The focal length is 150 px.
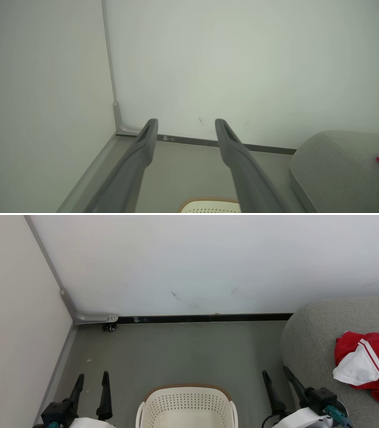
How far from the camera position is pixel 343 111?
800 mm

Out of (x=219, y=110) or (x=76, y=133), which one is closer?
(x=76, y=133)

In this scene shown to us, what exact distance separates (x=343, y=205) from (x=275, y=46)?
2.126ft

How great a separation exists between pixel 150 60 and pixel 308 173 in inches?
33.90

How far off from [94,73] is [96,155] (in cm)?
38.9

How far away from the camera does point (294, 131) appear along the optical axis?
34.38 inches

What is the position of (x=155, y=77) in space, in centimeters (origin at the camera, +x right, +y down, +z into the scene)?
(-17.3, -13.1, 77.9)

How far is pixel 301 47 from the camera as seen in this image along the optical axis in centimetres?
67.4

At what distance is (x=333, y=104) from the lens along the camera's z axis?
30.97 inches

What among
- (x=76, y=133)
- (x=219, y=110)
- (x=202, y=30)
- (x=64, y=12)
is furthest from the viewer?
(x=219, y=110)

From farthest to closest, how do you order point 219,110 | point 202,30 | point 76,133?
point 219,110
point 202,30
point 76,133

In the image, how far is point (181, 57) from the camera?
2.393ft

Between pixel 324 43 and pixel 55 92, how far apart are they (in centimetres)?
110.7

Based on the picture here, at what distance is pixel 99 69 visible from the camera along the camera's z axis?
65.7 cm

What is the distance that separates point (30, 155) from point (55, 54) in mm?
298

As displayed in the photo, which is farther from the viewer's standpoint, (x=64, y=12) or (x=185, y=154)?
(x=185, y=154)

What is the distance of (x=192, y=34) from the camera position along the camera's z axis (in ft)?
2.236

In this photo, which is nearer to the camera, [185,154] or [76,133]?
[76,133]

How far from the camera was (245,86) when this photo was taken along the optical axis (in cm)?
77.2

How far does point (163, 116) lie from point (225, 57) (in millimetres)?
474

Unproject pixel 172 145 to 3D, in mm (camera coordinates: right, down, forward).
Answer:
(-97, 272, 912)

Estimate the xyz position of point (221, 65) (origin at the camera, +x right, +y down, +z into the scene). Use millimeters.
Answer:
(169, -184, 735)

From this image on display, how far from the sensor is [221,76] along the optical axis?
75.7cm
